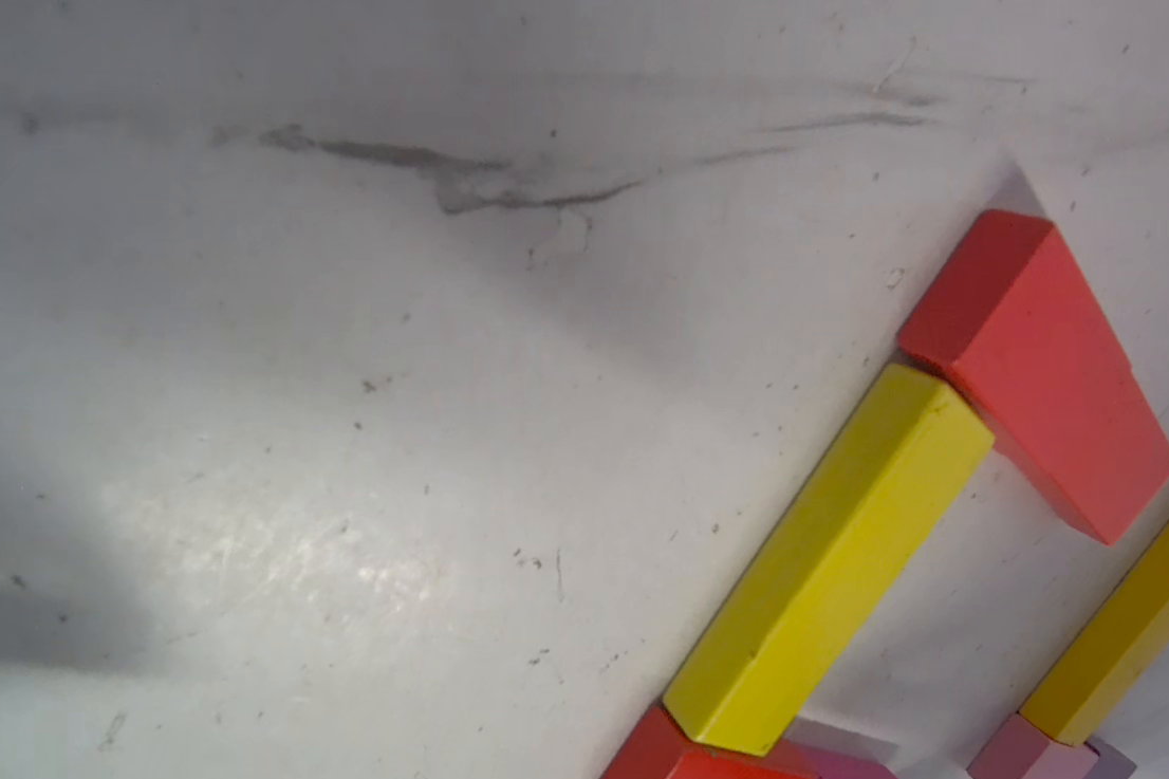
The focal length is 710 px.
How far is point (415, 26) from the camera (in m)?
0.090
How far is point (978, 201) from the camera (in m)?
0.144
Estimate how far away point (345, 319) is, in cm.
10.2
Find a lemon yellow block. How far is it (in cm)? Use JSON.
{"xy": [896, 465], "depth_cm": 14.7}
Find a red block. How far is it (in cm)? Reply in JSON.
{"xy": [1009, 329], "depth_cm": 14.2}
